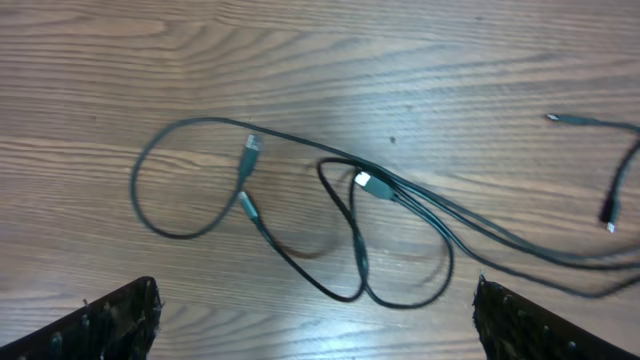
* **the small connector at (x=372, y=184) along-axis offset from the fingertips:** 21.1 centimetres
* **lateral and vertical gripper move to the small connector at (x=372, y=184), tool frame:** right by 5.0 centimetres / down by 7.0 centimetres
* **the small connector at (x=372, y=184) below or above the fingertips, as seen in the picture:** above
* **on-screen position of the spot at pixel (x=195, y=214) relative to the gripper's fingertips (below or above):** above
